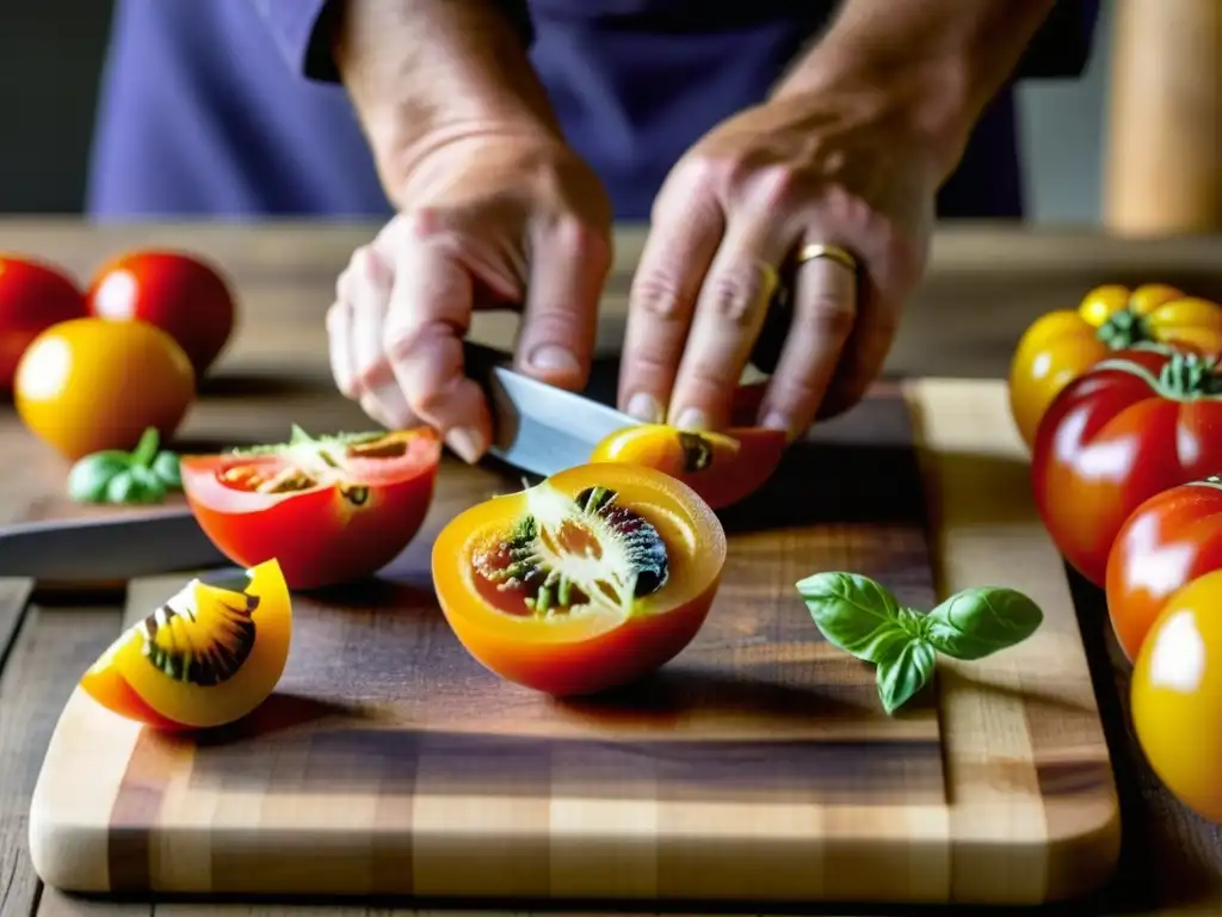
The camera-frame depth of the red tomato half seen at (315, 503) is 764 millimeters.
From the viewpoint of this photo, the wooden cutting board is 689 millimeters away.
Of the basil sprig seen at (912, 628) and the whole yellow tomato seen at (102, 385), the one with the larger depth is the whole yellow tomato.
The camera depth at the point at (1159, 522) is 699 millimeters.
